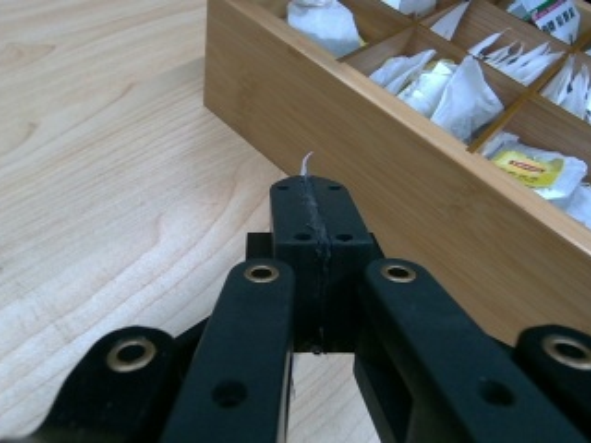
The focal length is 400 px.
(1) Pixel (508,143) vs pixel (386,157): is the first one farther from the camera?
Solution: yes
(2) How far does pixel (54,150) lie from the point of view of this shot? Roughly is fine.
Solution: about 21 cm
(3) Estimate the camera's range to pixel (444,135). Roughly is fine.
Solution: about 16 cm
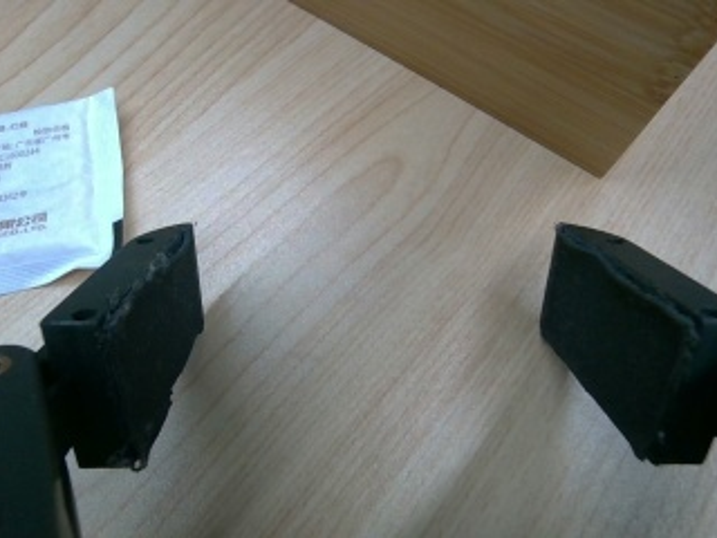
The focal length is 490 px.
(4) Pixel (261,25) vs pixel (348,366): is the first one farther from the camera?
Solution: yes
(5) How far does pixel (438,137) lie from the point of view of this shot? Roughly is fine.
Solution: about 12 cm
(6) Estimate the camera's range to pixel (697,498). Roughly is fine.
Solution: about 9 cm
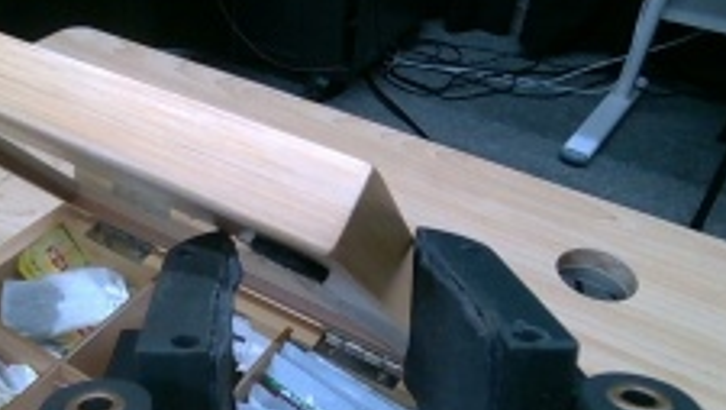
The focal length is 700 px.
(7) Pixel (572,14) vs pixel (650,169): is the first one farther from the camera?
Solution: yes
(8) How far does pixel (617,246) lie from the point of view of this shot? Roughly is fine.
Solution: about 49 cm
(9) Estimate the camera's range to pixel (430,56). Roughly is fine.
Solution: about 212 cm
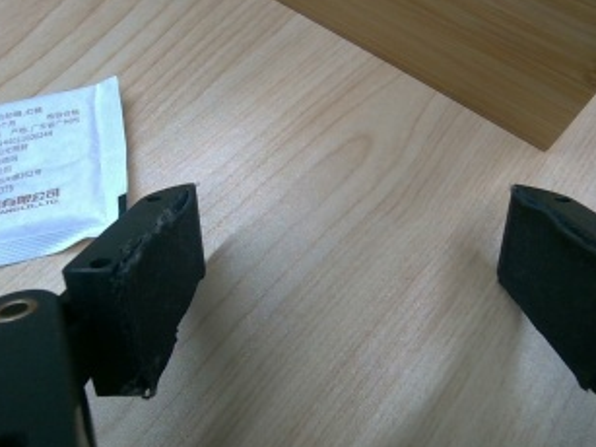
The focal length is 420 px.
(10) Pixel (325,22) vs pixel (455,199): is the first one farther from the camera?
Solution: yes
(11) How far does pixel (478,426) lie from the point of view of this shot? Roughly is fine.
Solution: about 8 cm
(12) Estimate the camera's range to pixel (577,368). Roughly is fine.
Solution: about 7 cm
